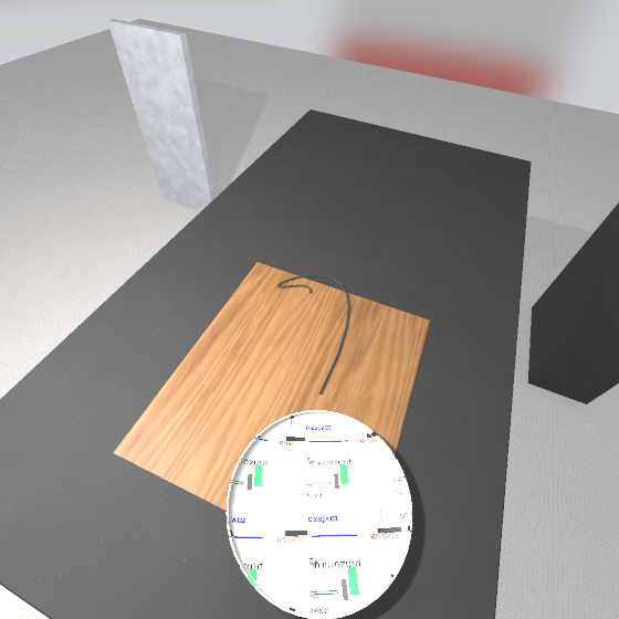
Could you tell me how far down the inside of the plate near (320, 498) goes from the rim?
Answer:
1.8 cm
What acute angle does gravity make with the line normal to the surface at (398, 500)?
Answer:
27°
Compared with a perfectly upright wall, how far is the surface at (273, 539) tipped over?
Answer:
90°
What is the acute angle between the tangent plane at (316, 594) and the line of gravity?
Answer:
69°
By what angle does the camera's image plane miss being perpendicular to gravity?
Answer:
39°
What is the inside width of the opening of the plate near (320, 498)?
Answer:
23.3 cm
